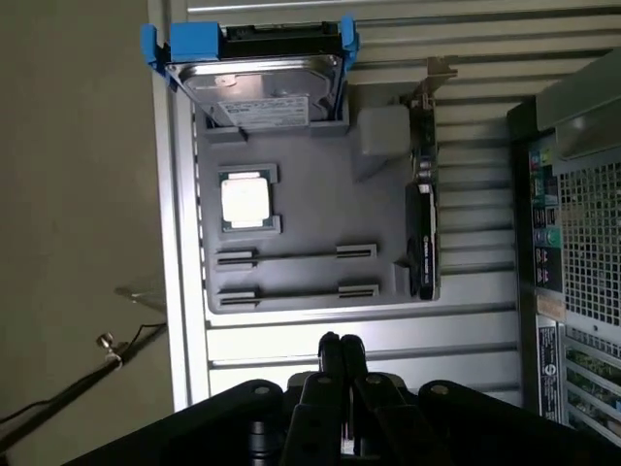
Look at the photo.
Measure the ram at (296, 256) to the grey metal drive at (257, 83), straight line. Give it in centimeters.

That's roughly 16.2 cm.

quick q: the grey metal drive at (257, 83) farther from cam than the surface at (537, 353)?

No.

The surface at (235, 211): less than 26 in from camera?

Yes.

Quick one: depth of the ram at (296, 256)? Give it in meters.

0.347 m.

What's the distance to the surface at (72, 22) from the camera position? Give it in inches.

Somewhere near 48.2 in.

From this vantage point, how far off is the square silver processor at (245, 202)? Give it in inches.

Close to 13.5 in.

